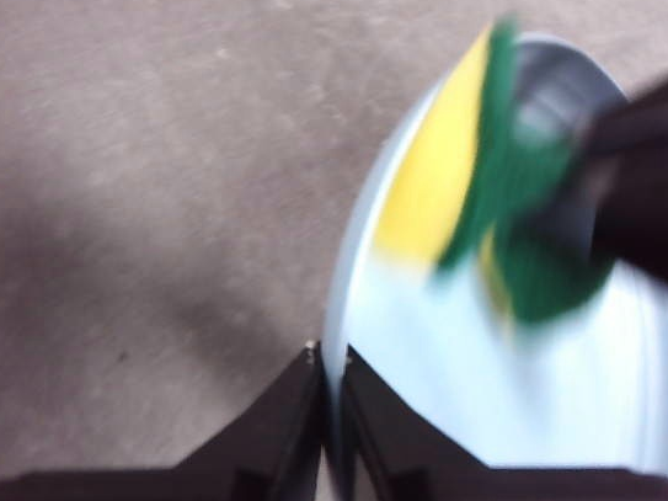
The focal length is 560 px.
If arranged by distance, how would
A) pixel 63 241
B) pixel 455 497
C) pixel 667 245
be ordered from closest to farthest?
1. pixel 455 497
2. pixel 667 245
3. pixel 63 241

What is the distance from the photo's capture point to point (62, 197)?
0.318 m

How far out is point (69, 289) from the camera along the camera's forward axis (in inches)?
11.71

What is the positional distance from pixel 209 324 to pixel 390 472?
25.1 cm

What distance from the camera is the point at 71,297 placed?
0.972 ft

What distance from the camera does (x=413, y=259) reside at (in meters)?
0.158

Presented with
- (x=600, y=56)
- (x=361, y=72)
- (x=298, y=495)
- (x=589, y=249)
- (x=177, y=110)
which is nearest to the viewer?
(x=298, y=495)

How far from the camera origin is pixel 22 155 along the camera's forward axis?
12.64 inches

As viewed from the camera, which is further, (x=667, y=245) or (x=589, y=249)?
(x=589, y=249)

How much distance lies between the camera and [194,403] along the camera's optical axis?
0.295 meters

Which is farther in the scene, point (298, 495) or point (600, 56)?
point (600, 56)

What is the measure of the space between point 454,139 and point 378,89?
0.292 meters

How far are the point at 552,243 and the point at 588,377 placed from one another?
2.33 inches

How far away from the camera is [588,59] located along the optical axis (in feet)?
0.652

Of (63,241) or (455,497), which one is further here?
(63,241)

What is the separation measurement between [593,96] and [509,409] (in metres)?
0.116

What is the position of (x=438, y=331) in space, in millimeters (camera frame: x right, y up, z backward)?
(31, -24, -165)

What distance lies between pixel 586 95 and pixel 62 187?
0.274 meters

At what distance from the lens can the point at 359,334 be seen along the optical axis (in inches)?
5.67

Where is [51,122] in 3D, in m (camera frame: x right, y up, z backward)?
(-0.170, 0.077, -0.335)

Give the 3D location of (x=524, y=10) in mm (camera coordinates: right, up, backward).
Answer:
(184, 233, -545)

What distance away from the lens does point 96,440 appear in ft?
0.894

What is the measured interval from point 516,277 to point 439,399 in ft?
0.164
